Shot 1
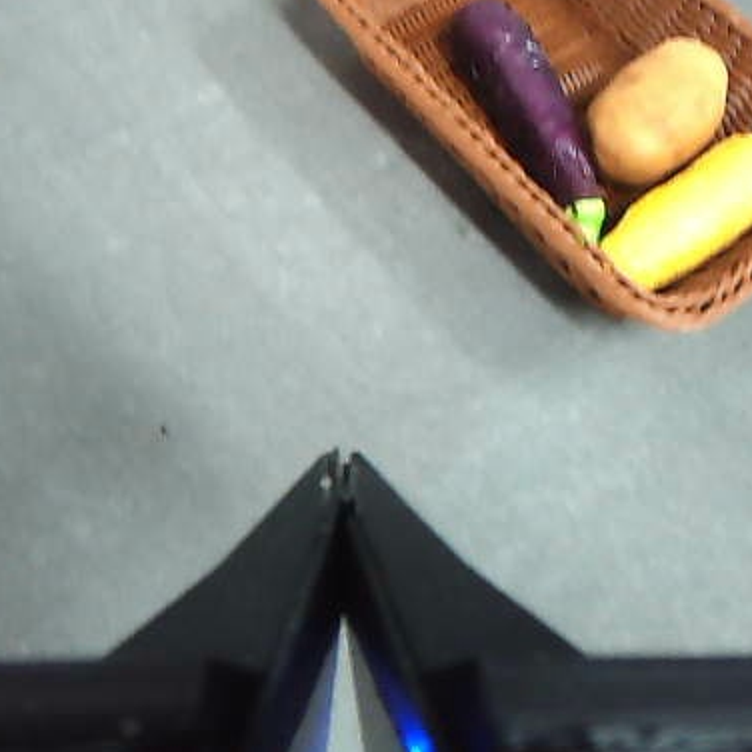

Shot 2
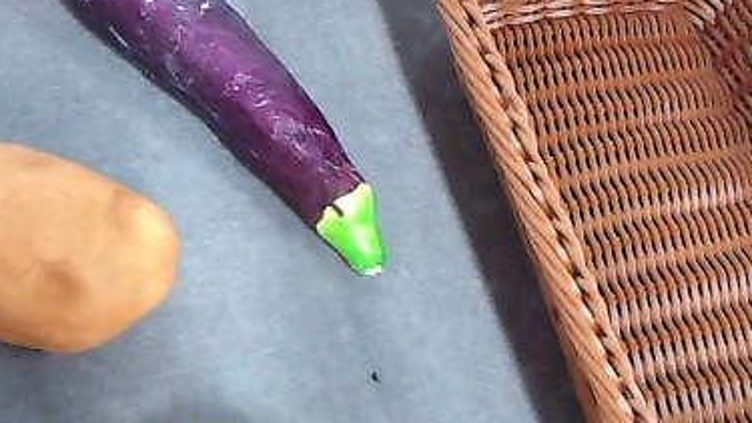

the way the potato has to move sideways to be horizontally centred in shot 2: right.
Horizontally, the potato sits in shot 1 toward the right.
